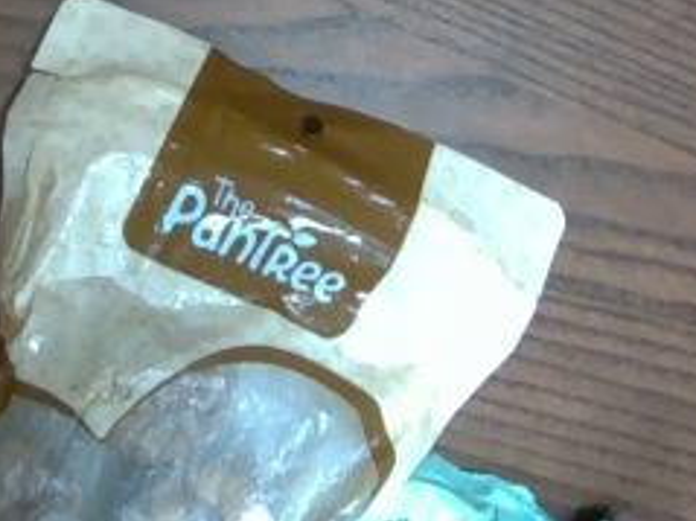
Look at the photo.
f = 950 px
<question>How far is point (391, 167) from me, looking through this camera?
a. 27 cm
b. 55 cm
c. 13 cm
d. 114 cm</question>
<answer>a</answer>
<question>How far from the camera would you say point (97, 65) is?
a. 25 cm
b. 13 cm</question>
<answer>a</answer>
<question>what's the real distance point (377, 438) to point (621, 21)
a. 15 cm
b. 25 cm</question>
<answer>a</answer>
